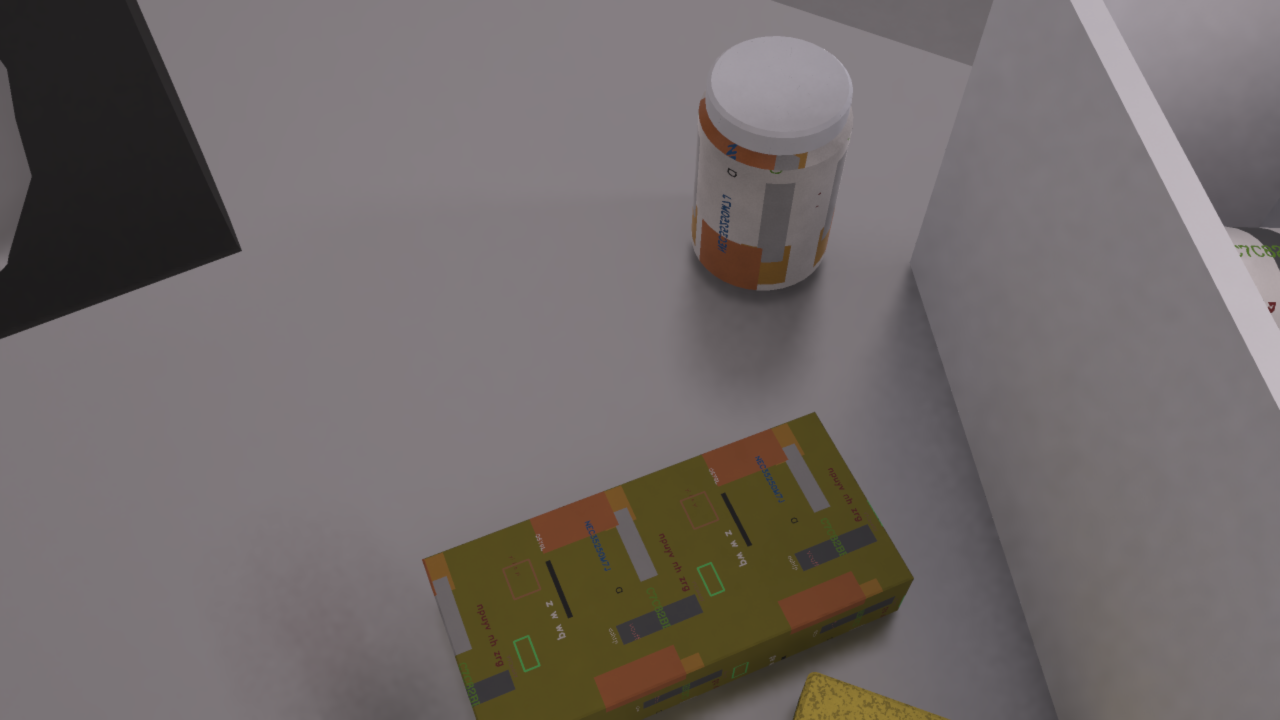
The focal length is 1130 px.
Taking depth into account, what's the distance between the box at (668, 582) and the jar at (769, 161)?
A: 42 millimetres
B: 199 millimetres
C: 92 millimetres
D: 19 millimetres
B
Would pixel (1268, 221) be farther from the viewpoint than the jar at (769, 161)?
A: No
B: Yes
B
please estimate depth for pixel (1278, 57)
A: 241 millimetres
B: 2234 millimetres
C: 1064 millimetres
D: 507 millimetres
D
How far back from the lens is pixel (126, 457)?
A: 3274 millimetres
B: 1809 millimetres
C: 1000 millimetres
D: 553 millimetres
D
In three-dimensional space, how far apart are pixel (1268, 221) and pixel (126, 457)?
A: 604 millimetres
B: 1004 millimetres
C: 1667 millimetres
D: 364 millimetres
A
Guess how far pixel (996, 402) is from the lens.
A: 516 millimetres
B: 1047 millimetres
A
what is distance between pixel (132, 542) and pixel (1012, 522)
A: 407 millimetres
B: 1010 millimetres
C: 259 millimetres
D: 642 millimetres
A
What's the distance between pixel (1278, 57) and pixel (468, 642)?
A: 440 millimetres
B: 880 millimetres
A
